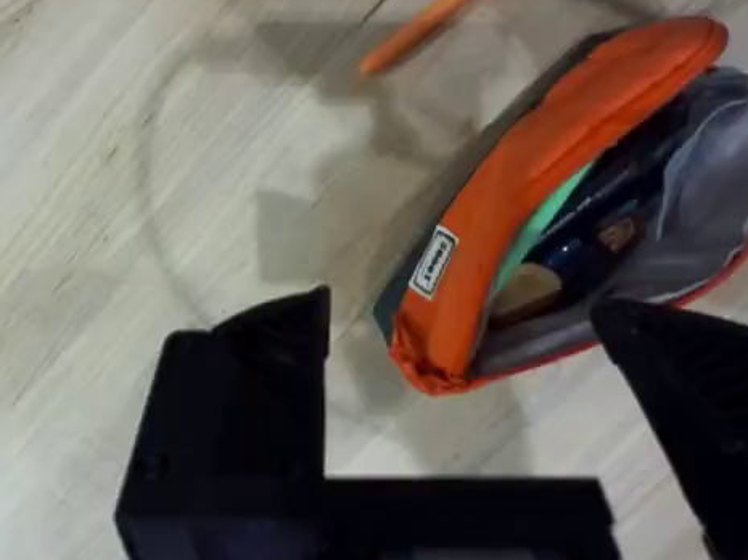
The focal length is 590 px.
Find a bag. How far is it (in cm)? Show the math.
Position in the image: (629, 171)
Edges: (415, 385), (742, 73)
Apparent size = √((742 - 415)² + (385 - 73)²) = 452 px
True size ≈ 22.1 cm
Depth = focal length · true size / apparent size = 590 · 22.1 / 452 = 28.8 cm
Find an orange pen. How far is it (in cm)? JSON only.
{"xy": [439, 12], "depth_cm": 32.3}
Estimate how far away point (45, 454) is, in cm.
38.3
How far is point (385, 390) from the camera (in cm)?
37.2
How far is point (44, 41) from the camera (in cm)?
32.8
